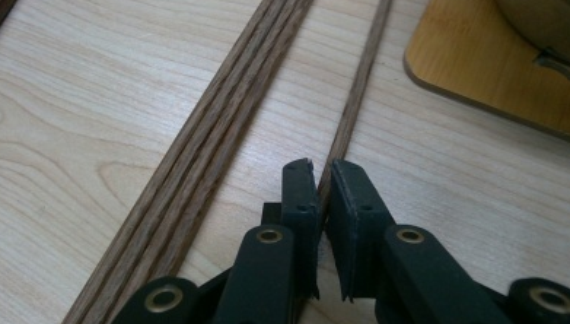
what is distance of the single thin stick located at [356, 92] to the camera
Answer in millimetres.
127 millimeters
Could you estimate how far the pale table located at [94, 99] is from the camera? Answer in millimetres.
138 millimeters
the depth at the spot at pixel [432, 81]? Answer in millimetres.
122 millimeters
